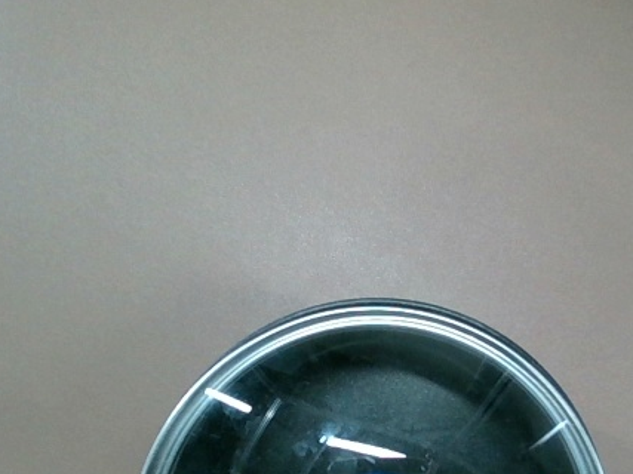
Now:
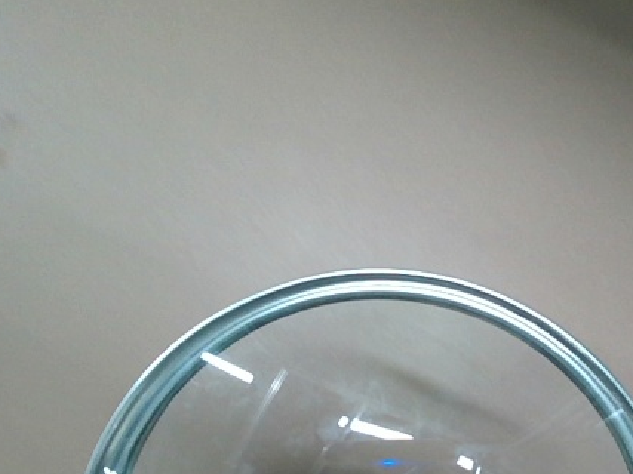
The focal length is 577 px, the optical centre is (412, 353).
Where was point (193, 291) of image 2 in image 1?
[93, 94]
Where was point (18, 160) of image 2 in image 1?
out of view
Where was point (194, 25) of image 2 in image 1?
out of view
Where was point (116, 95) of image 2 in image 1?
out of view
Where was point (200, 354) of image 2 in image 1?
moved
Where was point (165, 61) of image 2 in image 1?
out of view
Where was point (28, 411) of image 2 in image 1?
out of view
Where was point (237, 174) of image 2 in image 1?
out of view
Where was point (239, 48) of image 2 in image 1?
out of view
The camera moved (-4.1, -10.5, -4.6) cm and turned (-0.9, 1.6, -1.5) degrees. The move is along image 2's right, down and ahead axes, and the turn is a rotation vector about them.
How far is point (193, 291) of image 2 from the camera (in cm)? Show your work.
Match in image 1: (93, 94)
Lens distortion: small
Corrected for the turn = (93, 94) rotated by (0.9, -1.6, 1.5) degrees = (76, 70)
Parallax in y = 70 - 291 = -221 px
Pixels from centre = 70 - 353 = -283 px
Depth = (focal length * move down - pixels from centre * move ahead) / parallax = (577 * (-10.5) - (-283) * (-4.6)) / (-221) = (-6058.5 - 1301.8) / (-221) = -7360.3 / (-221) = 33.3 cm
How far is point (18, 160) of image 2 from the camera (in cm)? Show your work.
Match in image 1: out of view, so can't triangulate
Depth ≈ 32.5 cm
